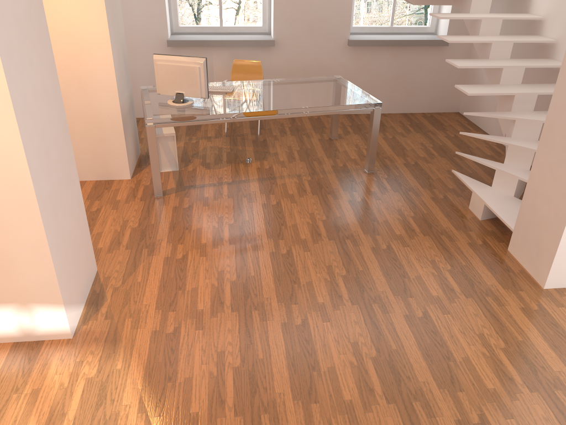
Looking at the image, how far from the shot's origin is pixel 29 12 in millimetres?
2482

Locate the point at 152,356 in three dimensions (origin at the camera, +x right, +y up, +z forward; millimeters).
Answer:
(-754, -831, 2839)

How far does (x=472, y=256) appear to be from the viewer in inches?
149

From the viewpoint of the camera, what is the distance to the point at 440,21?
661 centimetres

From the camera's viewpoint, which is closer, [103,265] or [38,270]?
[38,270]

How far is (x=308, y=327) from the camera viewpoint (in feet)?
10.1

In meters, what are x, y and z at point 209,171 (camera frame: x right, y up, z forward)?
(-0.76, 0.43, 5.08)

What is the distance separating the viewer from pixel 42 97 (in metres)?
2.63

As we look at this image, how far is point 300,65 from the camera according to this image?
6423 millimetres

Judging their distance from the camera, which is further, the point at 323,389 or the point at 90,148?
the point at 90,148

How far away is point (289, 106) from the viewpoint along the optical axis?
459 centimetres

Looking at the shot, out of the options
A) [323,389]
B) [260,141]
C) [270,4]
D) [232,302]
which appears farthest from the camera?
[270,4]

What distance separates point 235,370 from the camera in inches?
109

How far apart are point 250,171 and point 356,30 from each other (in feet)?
9.39

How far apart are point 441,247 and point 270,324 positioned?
5.32ft

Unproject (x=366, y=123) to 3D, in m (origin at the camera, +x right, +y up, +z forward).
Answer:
(1.11, 1.19, 6.51)

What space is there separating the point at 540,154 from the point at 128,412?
10.2ft

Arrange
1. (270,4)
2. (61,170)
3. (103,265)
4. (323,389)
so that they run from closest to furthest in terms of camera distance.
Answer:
(323,389)
(61,170)
(103,265)
(270,4)

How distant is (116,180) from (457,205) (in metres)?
3.29

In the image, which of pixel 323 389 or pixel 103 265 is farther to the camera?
pixel 103 265

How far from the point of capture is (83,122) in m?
4.55

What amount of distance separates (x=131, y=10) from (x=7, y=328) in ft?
14.2

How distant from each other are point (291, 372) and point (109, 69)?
3.13 m
